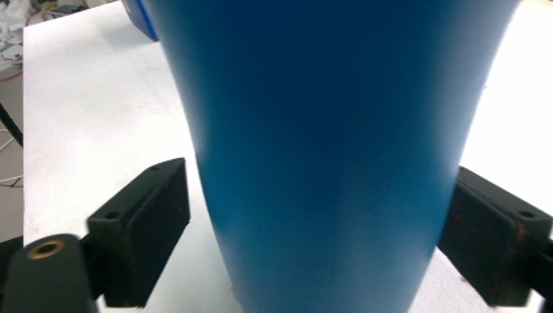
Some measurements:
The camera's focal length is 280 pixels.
Need to know if the spot at pixel (121,69) is further from the camera than the spot at pixel (484,148). True or false?
=> true
Can you see whether the spot at pixel (467,287) or the spot at pixel (531,271) is farther from the camera?
=> The spot at pixel (467,287) is deeper.
What's farther from the viewpoint: the spot at pixel (60,30) or the spot at pixel (97,129)?
=> The spot at pixel (60,30), I'd say.
How far is it from the spot at pixel (467,287) over to the spot at pixel (97,129), in centimeters?
=> Approximately 25.9 centimeters.
Range to the spot at pixel (114,59), in centimeters?
=> Around 32.0 centimeters.
